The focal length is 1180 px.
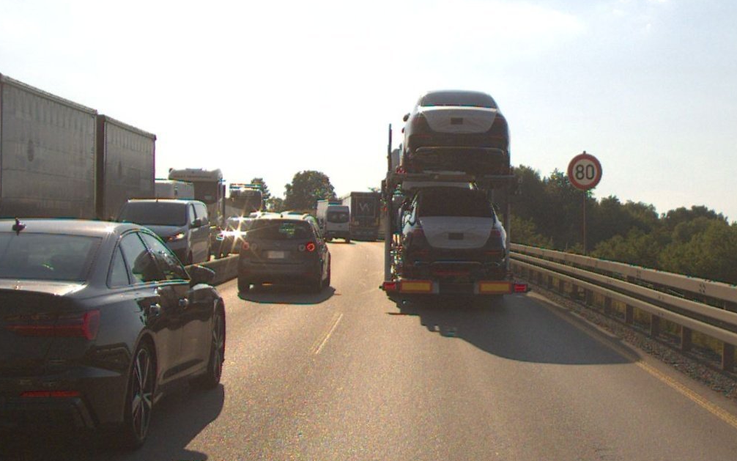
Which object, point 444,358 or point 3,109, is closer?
point 444,358

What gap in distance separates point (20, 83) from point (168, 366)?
17541 millimetres

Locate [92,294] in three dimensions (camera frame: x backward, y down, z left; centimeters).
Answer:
(-709, 35, 160)

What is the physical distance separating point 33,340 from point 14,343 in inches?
4.7

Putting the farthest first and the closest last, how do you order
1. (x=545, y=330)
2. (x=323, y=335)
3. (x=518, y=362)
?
1. (x=545, y=330)
2. (x=323, y=335)
3. (x=518, y=362)

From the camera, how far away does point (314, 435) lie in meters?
8.44

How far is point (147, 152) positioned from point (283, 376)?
27662 millimetres

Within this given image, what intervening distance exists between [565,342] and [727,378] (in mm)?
3601

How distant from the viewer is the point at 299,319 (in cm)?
1804

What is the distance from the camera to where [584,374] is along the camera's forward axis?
1214 centimetres

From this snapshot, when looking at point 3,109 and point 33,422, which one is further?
point 3,109

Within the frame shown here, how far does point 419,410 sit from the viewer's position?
9644mm

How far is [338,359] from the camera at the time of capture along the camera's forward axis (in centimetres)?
1302

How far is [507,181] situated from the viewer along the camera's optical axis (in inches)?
914

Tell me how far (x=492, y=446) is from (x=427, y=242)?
1200 cm

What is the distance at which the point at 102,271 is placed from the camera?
24.9 ft

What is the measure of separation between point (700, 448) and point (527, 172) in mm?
13372

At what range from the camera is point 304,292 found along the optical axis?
24086 millimetres

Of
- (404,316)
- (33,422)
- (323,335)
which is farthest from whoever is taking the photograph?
(404,316)

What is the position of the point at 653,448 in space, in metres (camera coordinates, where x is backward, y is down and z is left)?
(-8.08, 1.44, -1.97)

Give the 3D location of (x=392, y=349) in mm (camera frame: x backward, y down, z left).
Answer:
(-14086, 1354, -288)

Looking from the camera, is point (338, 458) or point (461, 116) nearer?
point (338, 458)

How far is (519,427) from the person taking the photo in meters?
8.87
